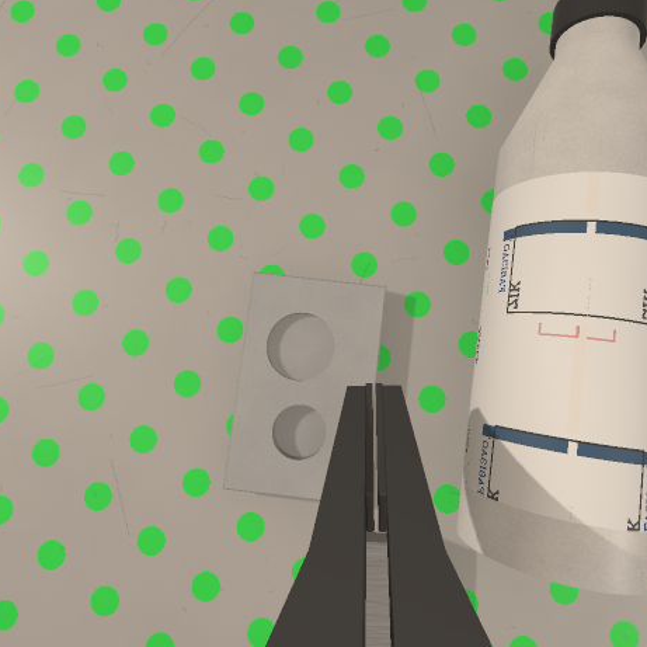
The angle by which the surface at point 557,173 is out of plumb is 52°.
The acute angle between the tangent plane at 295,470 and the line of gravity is 90°.
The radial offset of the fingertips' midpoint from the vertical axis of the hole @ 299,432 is 0.028 m.
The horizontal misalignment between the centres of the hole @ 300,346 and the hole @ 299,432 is 0.030 m.
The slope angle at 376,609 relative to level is 0°.
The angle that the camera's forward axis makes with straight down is 7°.
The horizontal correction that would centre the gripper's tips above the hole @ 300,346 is 0.030 m.
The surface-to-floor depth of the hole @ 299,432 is 0.006 m.
